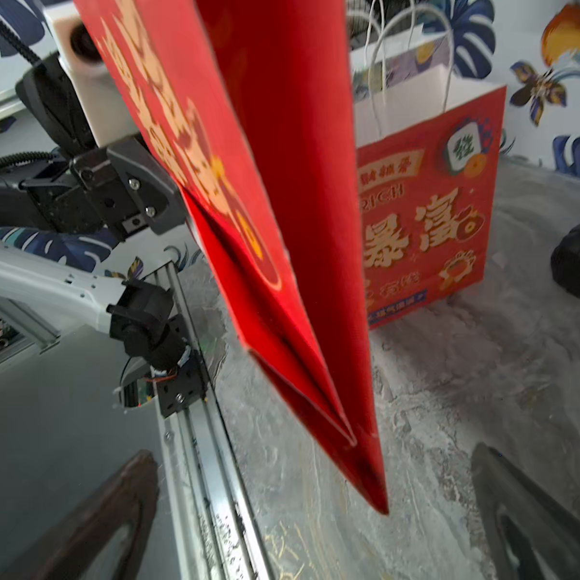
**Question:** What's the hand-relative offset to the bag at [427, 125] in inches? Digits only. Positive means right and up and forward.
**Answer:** (+4.2, +3.0, +11.5)

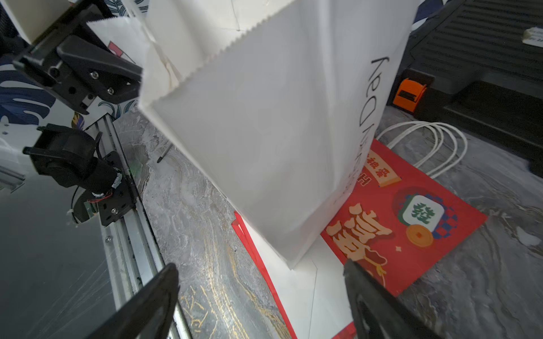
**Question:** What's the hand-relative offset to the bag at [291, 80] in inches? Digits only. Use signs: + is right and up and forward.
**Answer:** (+0.4, +3.2, +0.8)

